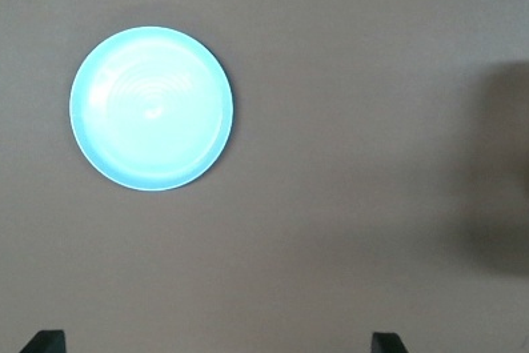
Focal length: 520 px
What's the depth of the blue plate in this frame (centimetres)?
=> 59.9 centimeters
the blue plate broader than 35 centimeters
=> nope
